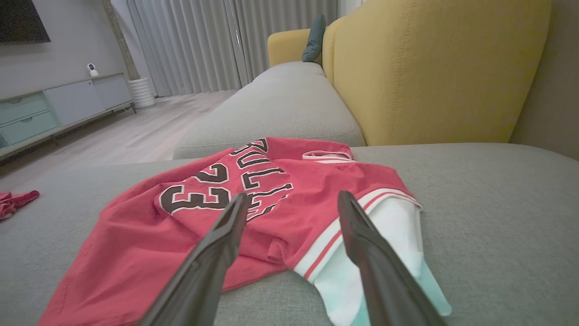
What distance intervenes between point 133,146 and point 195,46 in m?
2.416

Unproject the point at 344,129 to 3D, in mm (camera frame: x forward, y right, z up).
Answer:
(606, 149, 141)

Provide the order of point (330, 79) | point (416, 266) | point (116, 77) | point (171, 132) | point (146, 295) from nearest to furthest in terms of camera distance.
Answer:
point (416, 266)
point (146, 295)
point (330, 79)
point (171, 132)
point (116, 77)

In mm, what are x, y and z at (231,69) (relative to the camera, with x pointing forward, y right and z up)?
(3483, -912, 1760)

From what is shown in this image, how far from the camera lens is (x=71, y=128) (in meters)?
2.164

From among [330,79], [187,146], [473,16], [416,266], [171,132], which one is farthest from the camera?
[171,132]

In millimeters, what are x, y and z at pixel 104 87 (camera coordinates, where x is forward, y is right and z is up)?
(2363, -2025, 1021)

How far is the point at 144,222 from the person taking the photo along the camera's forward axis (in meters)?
0.239

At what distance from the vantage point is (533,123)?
1.463 ft

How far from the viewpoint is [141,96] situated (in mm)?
2999

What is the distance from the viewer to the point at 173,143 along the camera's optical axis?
166.4 centimetres

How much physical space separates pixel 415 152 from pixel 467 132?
8.86 inches

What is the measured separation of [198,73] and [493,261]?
13.538ft

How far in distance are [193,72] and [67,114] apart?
78.11 inches

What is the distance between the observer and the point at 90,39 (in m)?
2.525

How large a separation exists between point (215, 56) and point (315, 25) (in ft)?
6.378

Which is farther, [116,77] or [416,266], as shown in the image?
[116,77]

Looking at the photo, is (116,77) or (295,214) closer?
(295,214)

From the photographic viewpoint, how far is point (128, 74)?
9.921 ft

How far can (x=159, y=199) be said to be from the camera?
9.89 inches

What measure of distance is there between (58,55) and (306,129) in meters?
3.119

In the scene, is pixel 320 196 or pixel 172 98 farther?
pixel 172 98

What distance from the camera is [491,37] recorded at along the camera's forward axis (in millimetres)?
390
